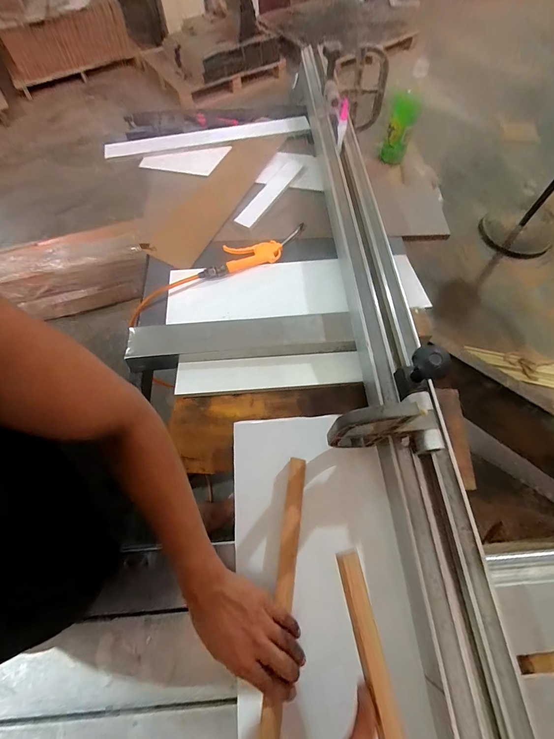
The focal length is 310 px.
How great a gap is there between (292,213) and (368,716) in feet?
2.856

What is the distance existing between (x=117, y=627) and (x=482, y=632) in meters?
0.447

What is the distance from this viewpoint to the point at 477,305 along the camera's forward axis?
1.479m

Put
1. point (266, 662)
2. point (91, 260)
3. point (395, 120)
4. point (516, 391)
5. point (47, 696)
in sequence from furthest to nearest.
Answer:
point (91, 260) > point (516, 391) > point (395, 120) > point (47, 696) > point (266, 662)

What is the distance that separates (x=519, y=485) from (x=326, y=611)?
4.144ft

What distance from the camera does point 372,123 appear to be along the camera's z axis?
0.836m

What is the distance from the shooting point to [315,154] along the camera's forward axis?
2.755 ft

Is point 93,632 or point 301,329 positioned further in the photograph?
point 301,329

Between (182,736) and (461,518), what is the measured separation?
42.6 cm

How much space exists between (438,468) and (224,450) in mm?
331

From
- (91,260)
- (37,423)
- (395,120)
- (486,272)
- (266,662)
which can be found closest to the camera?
(37,423)

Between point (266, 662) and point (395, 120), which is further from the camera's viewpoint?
point (395, 120)

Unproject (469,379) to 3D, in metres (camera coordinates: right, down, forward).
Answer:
(0.665, 0.033, 1.054)

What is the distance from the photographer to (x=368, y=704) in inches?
11.64

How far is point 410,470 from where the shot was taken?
16.86 inches

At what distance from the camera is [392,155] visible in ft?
2.700

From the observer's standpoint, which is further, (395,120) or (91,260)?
(91,260)

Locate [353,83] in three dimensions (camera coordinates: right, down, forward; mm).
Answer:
(186, -699, 747)

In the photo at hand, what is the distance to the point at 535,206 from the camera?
5.504 ft

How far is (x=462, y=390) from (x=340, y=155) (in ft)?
2.845

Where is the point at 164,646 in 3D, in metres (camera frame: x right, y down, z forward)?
(-0.145, 0.356, 0.393)

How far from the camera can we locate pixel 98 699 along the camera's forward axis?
37.7cm

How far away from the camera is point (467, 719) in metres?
0.322
